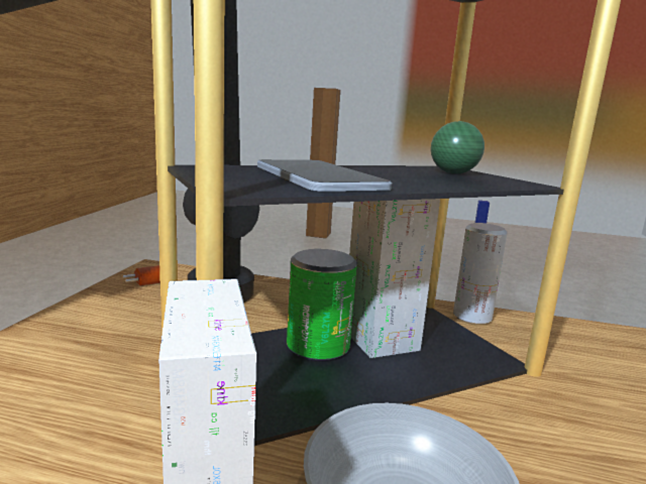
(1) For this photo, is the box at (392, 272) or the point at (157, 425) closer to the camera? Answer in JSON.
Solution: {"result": "point at (157, 425)"}
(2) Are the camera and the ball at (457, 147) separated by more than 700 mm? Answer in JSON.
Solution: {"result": false}
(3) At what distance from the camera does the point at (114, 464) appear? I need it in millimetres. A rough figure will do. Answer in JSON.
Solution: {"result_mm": 360}
